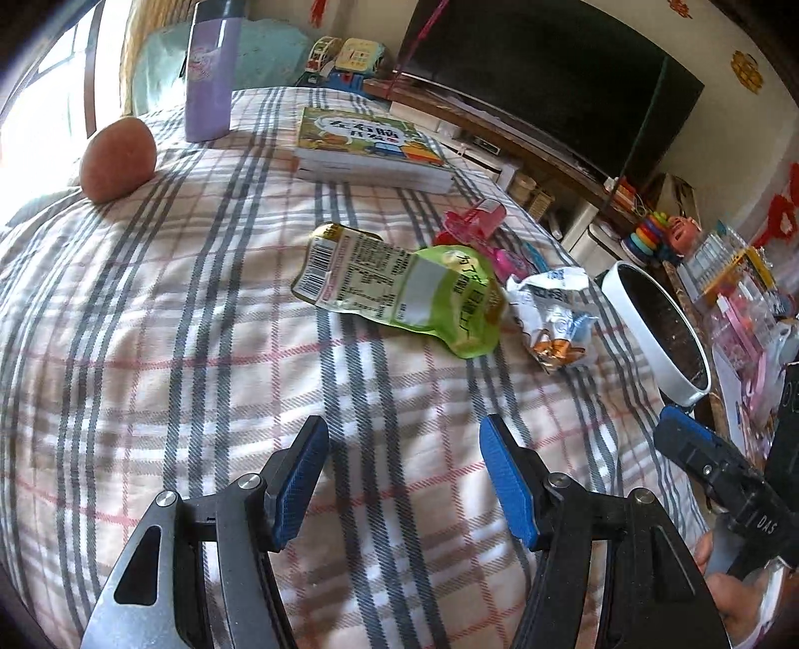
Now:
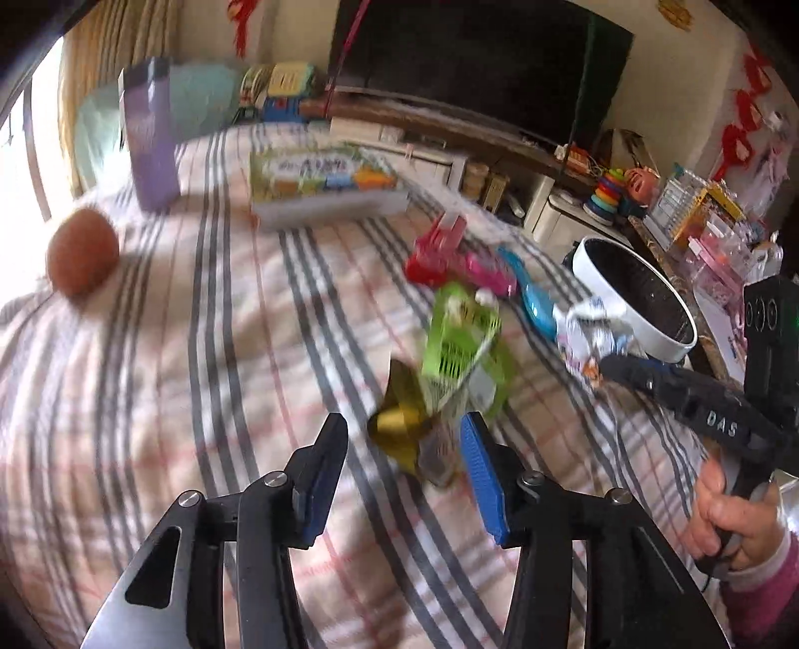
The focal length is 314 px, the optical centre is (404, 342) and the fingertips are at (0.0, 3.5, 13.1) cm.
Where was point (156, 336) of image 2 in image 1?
[167, 248]
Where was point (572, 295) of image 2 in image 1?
[597, 311]
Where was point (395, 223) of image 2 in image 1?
[434, 199]
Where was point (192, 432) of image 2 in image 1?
[174, 344]
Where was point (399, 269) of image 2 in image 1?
[428, 239]
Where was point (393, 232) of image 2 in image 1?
[430, 206]
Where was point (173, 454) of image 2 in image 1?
[148, 361]
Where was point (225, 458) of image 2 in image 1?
[199, 377]
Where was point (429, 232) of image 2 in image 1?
[466, 212]
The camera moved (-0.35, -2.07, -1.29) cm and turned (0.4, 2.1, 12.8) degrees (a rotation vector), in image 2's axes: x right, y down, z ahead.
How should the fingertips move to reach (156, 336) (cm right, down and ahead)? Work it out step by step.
In image 1: (167, 248)
Lens distortion: too large to triangulate
Estimated depth ≈ 16.9 cm
Right of the camera ≈ -17.5 cm
Down from the camera ≈ -0.4 cm
Offset = (right, down, depth) - fingertips = (-17.5, -0.4, 16.9) - (0.0, 3.5, 13.1) = (-17.5, -3.9, 3.8) cm
If I closed now, would that point be between the fingertips? no
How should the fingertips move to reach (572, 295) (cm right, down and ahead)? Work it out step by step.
In image 1: (597, 311)
Lens distortion: too large to triangulate
Estimated depth ≈ 27.5 cm
Right of the camera ≈ 16.5 cm
Down from the camera ≈ -4.6 cm
Offset = (right, down, depth) - fingertips = (16.5, -4.6, 27.5) - (0.0, 3.5, 13.1) = (16.5, -8.1, 14.4) cm
If I closed now, would that point be between the fingertips? no
